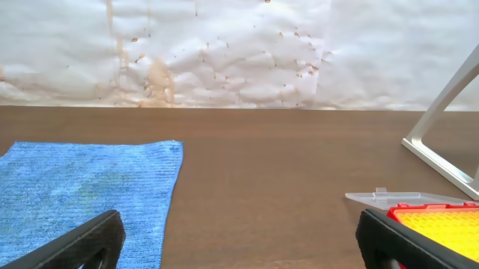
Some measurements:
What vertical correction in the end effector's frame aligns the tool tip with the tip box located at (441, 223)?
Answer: 122 mm down
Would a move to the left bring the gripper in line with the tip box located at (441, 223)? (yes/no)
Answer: no
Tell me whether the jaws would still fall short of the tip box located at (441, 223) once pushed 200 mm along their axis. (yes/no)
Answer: no
